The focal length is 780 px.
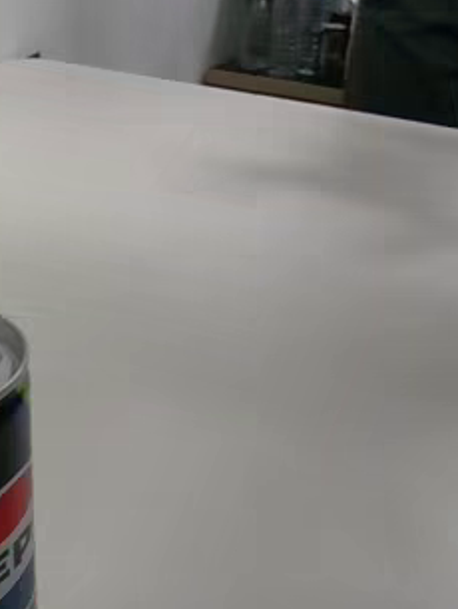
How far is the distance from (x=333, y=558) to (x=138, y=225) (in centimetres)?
30.4

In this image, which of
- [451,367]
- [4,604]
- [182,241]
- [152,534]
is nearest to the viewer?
[4,604]

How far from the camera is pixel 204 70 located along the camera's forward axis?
1.532 meters

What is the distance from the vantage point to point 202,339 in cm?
39.5

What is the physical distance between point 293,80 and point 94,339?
1300 millimetres

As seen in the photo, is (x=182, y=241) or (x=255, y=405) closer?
(x=255, y=405)

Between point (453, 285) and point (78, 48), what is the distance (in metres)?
0.754

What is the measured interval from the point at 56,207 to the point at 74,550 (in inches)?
12.43

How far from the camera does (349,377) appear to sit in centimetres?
37.3

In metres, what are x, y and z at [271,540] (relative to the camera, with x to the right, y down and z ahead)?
(0.015, 0.082, 0.271)

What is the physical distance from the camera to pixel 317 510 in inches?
11.28

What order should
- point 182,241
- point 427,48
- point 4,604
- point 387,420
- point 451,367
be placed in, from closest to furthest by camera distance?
point 4,604, point 387,420, point 451,367, point 182,241, point 427,48

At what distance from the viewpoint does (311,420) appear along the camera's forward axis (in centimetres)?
33.8

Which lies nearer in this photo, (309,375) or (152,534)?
(152,534)

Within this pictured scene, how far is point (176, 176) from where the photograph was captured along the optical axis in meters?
0.616

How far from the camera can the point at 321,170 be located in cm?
66.8

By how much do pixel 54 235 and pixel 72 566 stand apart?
27.6 cm

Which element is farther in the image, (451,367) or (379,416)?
(451,367)

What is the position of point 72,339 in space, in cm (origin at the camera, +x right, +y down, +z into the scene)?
(-7.7, 1.7, 38.4)

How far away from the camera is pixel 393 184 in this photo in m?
0.650

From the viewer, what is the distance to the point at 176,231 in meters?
0.518

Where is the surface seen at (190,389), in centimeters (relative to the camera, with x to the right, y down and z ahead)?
(-1.8, 3.8, 35.5)
